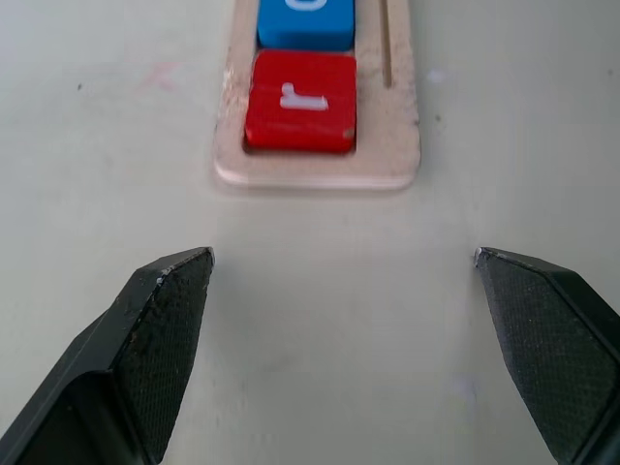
closest to cam between the spot at pixel 60,322 and the spot at pixel 235,45?
the spot at pixel 60,322
Could you estimate how far the wooden tray near 320,174 is from the camera, in centimetres? Round it.
about 11 cm
Is the spot at pixel 386,64 set back farther from the camera than the spot at pixel 24,330? Yes or no?
yes
Give me the depth of the spot at pixel 147,204. Answer in centimetres. Round it.
about 11 cm
please estimate depth for the spot at pixel 66,167
Answer in centimetres. Round it.
about 11 cm
